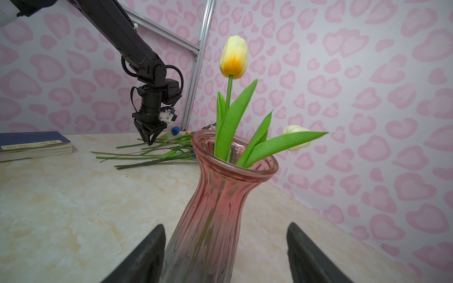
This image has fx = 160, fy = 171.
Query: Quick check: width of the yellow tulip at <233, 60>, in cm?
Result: About 3.0 cm, judging by the image.
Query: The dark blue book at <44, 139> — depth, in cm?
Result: About 40.6 cm from the camera.
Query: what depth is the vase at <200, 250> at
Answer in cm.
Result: Approximately 17.8 cm.
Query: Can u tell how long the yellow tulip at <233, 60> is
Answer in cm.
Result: Around 4.4 cm, longest side.
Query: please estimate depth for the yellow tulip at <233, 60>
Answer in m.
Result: It's roughly 0.183 m from the lens.
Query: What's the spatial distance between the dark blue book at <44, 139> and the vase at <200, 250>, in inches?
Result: Somewhere around 19.9 in.
